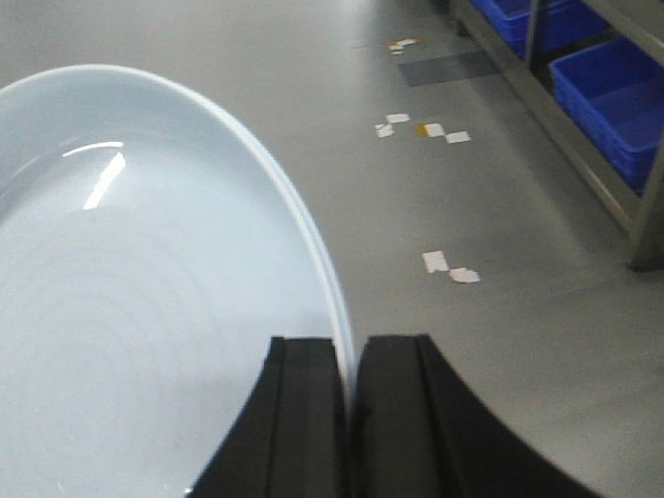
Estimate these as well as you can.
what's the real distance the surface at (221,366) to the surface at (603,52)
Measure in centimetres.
In the real scene, the surface at (221,366) and the surface at (603,52) are separated by 164.2 centimetres, point to point.

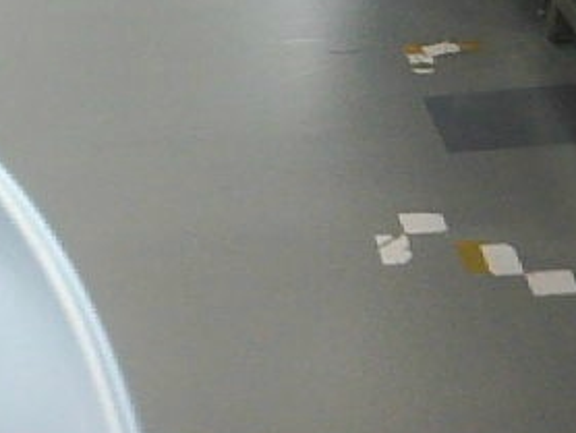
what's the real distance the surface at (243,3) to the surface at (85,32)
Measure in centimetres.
In the real scene, the surface at (243,3) and the surface at (85,32) are separated by 34.8 centimetres, point to point.

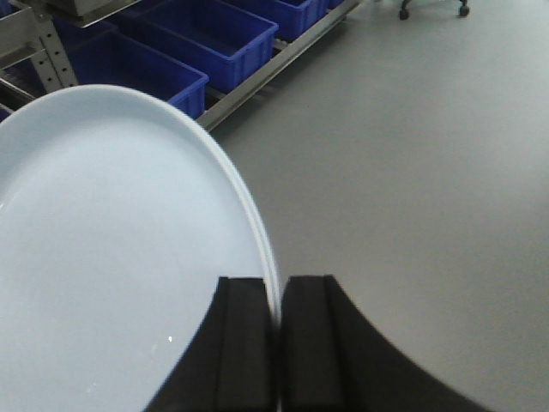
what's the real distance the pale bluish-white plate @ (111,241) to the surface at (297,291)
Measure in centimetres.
In the real scene, the pale bluish-white plate @ (111,241) and the surface at (297,291) are separated by 11.3 centimetres, point to point.

